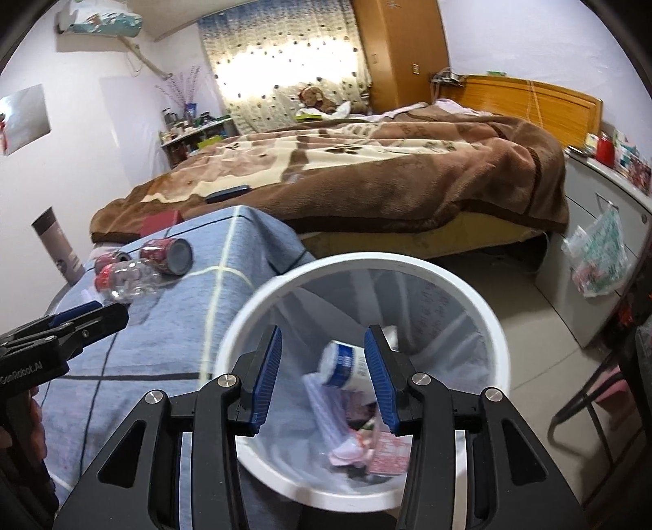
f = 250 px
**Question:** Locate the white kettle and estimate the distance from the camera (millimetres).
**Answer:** no white kettle in this image

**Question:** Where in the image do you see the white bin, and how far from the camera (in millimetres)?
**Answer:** (495, 326), 164 mm

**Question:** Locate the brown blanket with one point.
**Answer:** (387, 175)

